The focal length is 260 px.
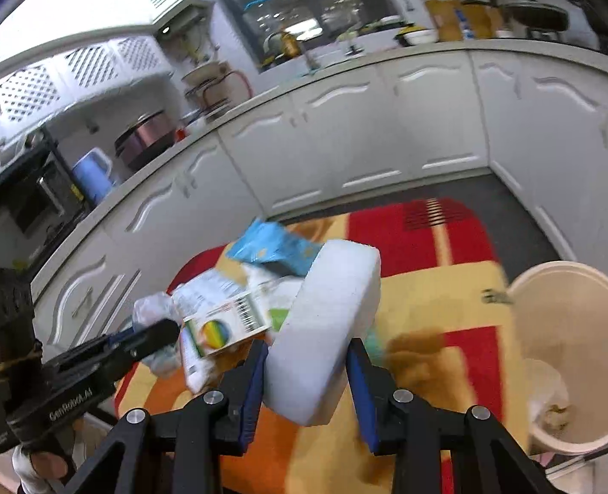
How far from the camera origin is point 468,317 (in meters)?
0.206

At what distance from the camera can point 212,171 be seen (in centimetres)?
125.3

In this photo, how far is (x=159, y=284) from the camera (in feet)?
2.715

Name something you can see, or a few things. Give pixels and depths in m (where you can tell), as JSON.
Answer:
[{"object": "black oven", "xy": [17, 216]}, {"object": "blue jug", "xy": [93, 174], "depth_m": 0.835}]

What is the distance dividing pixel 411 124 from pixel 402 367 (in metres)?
1.270

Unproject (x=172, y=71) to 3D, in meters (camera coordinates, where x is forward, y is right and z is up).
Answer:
(1.260, -0.819, 1.162)

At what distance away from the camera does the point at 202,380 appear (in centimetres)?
25.7

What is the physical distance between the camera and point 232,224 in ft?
4.347

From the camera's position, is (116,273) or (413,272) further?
(116,273)

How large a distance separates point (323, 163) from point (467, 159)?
2.599 ft

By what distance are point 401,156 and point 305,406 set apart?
1.396 m

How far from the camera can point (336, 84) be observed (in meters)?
1.089

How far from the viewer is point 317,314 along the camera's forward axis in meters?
0.109

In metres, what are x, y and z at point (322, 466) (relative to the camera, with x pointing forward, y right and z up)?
(0.156, 0.016, -0.174)

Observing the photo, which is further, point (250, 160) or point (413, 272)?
point (250, 160)

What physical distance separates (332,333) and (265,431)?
17.3cm

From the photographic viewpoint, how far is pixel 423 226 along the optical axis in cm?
32.9

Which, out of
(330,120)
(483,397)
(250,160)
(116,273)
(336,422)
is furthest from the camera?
(250,160)
